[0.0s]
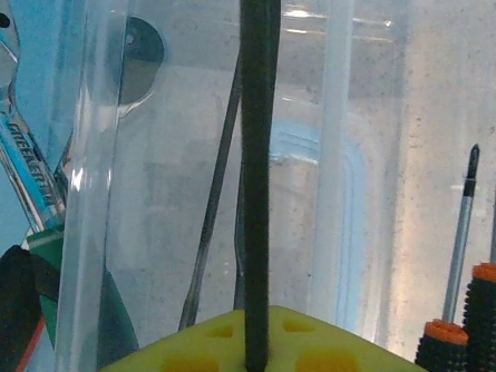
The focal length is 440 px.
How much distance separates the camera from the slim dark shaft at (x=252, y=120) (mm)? 59 millimetres
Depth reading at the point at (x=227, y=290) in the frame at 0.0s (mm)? 229 millimetres
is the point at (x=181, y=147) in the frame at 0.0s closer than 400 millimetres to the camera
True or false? true
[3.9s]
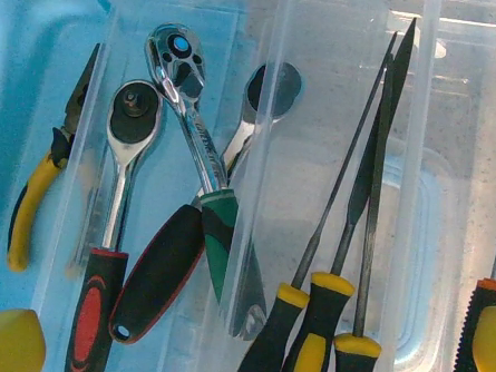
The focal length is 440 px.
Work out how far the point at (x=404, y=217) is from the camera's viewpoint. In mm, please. 280 millimetres
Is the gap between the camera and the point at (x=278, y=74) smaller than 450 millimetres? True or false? true
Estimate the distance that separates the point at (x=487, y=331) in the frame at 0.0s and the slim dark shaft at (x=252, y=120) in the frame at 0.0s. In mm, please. 97 millimetres
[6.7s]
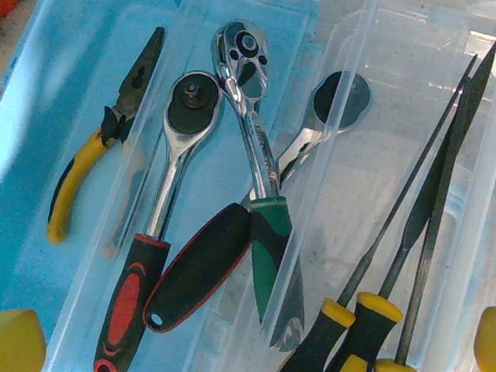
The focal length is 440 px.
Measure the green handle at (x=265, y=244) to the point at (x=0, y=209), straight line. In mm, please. 181 millimetres
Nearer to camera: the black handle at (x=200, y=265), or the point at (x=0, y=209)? the black handle at (x=200, y=265)
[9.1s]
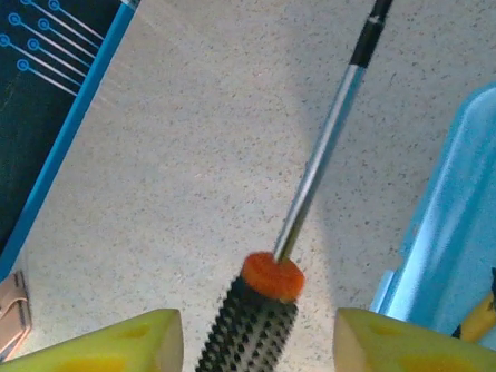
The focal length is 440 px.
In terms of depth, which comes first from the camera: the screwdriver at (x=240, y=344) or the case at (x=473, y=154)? the screwdriver
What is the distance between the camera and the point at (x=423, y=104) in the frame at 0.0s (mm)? 238 millimetres
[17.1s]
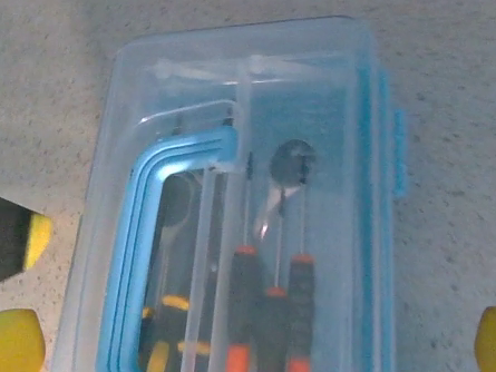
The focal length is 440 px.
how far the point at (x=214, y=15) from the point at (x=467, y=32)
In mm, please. 208 millimetres
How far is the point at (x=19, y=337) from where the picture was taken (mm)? 87 millimetres
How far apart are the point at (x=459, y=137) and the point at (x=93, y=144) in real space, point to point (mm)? 291 millimetres
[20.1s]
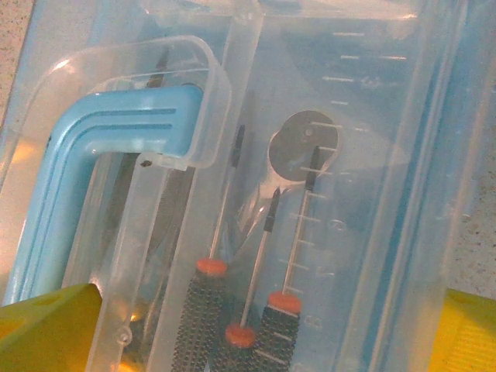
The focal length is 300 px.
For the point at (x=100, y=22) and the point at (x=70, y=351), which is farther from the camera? the point at (x=100, y=22)
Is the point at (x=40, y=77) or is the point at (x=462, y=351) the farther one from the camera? the point at (x=40, y=77)
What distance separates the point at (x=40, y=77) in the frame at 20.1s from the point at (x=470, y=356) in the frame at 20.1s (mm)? 352 millimetres
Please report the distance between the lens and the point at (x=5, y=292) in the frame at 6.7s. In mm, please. 292 millimetres
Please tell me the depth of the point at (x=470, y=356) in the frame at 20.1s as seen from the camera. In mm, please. 68 millimetres
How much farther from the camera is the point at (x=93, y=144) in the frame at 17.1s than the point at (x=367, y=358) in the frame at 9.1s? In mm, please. 308 millimetres
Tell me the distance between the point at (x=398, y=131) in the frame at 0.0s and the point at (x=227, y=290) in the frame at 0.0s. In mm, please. 125 millimetres
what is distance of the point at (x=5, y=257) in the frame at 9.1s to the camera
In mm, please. 682 millimetres
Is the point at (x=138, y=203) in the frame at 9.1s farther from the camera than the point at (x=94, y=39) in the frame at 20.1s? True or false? true
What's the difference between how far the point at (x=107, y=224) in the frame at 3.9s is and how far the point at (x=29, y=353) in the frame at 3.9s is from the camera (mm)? 117 millimetres
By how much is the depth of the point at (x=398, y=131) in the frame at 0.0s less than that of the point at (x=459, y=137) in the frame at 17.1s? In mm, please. 59 millimetres
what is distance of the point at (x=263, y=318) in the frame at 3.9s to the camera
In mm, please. 186 millimetres
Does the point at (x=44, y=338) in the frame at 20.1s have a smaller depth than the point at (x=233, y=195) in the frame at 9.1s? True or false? true
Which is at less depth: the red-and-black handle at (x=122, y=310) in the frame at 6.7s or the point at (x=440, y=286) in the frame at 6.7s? the point at (x=440, y=286) in the frame at 6.7s
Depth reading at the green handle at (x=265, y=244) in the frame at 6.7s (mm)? 187 millimetres
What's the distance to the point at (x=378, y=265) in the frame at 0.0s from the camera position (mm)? 235 millimetres
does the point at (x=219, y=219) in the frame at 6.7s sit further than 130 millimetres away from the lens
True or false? true
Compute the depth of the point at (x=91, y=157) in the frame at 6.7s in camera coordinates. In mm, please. 291 millimetres
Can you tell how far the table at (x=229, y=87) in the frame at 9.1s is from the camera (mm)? 482 millimetres
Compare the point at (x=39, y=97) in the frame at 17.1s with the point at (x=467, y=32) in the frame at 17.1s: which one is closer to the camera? the point at (x=467, y=32) in the frame at 17.1s
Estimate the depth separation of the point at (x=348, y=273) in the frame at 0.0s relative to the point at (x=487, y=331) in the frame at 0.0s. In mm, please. 118 millimetres
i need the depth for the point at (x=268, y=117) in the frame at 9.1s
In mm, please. 429 millimetres
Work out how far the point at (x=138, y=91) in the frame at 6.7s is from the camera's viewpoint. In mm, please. 296 millimetres
